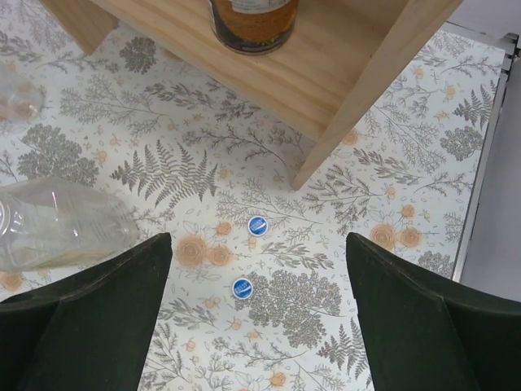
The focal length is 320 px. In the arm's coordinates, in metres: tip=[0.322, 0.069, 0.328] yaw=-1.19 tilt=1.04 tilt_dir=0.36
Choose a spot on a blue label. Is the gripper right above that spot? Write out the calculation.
Blue label: pixel (242, 288)
Spot straight below the gripper: (254, 249)
Gap right in the picture ≈ -0.016 m
Gap up in the picture ≈ -0.053 m
Picture right, in the arm's axes = (cos(yaw), sin(yaw)) = (cos(-1.19), sin(-1.19)) = (0.372, -0.928)
Picture up, in the arm's axes = (-sin(yaw), cos(yaw)) = (0.928, 0.372)
Move = gap right × picture right + gap up × picture up = -0.016 × (0.372, -0.928) + (-0.053) × (0.928, 0.372) = (-0.055, -0.005) m
New position = tip + move = (0.322, 0.069) + (-0.055, -0.005) = (0.267, 0.064) m
Distance to move = √((-0.055)² + (-0.005)²) = 0.055 m
Lined up (within 0.02 m)? 0.055 ≥ 0.02, so no
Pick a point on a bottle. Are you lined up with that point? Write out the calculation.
Bottle: pixel (250, 26)
Spot straight below the gripper: (254, 249)
Gap right in the picture ≈ -0.005 m
Gap up in the picture ≈ 0.157 m
Picture right, in the arm's axes = (cos(yaw), sin(yaw)) = (cos(-1.19), sin(-1.19)) = (0.372, -0.928)
Picture up, in the arm's axes = (-sin(yaw), cos(yaw)) = (0.928, 0.372)
Move = gap right × picture right + gap up × picture up = -0.005 × (0.372, -0.928) + 0.157 × (0.928, 0.372) = (0.144, 0.063) m
New position = tip + move = (0.322, 0.069) + (0.144, 0.063) = (0.466, 0.132) m
Distance to move = √(0.144² + 0.063²) = 0.157 m
Lined up (within 0.02 m)? 0.157 ≥ 0.02, so no
